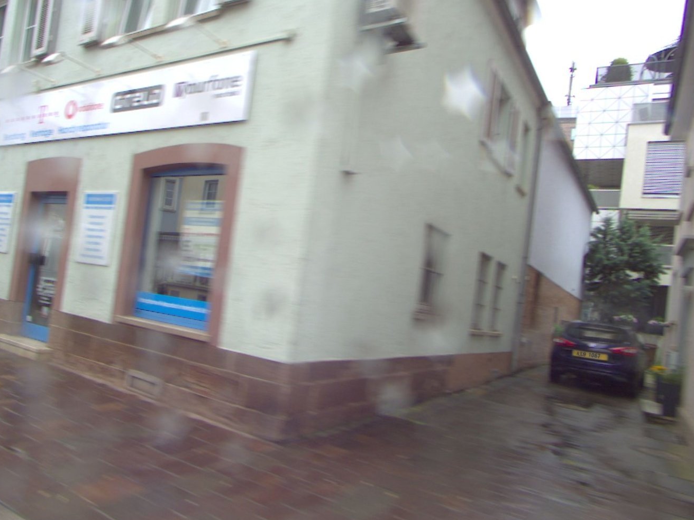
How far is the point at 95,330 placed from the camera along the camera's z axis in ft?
20.1

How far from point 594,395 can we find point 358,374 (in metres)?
7.91

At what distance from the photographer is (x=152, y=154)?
594cm

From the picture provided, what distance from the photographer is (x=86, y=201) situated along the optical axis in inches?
255

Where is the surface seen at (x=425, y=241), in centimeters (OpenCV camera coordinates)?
(103, -23, 724)

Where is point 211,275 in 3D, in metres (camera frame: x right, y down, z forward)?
(-1.56, 0.16, 5.87)

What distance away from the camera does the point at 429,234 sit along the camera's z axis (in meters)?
7.71

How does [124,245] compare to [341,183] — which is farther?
[124,245]

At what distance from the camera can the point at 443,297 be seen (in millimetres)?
8147

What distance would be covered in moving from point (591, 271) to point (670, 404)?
1889cm

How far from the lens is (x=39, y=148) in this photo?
7.25m

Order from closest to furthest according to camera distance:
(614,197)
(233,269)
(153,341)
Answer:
1. (233,269)
2. (153,341)
3. (614,197)

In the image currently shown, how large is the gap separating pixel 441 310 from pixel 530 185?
18.9ft

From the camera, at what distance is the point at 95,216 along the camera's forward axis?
639 cm

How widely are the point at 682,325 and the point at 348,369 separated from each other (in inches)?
315

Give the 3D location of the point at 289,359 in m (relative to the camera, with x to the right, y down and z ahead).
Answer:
(-0.53, 0.86, 4.68)

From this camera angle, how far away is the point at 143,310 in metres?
5.96

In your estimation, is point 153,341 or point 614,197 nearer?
point 153,341

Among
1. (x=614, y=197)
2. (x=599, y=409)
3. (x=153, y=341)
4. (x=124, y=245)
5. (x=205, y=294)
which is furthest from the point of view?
(x=614, y=197)

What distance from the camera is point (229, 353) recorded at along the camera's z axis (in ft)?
16.5

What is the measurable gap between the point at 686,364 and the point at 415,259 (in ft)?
17.9

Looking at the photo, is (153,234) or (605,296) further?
(605,296)

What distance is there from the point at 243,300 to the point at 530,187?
30.6 ft
